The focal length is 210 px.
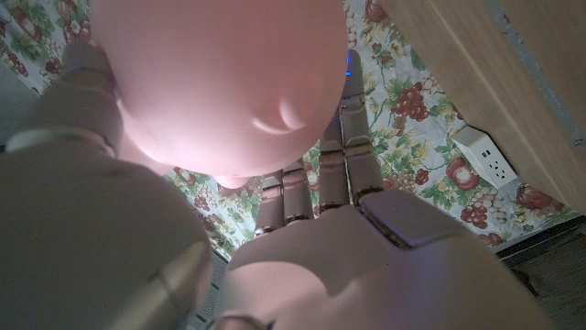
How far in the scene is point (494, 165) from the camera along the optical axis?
19.01 inches

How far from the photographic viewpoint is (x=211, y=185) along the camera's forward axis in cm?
67.2

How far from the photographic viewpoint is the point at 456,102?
1.582 ft

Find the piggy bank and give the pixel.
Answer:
(220, 82)

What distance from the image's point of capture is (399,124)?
538 mm

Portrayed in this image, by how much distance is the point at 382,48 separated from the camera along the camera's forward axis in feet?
1.571

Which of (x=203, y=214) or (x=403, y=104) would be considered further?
(x=203, y=214)

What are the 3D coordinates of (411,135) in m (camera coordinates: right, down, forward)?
(0.328, -0.084, 0.545)

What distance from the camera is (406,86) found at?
0.504m

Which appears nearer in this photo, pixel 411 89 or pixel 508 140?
pixel 508 140

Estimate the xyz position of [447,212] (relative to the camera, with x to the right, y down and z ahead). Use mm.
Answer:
(470, 116, 606)

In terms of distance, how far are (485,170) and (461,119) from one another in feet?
0.413

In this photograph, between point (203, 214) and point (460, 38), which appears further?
point (203, 214)

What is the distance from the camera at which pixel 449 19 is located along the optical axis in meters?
0.301

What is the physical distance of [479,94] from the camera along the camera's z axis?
0.379 meters

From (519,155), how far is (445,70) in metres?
0.216

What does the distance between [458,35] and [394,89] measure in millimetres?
199

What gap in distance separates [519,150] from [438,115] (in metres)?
0.169
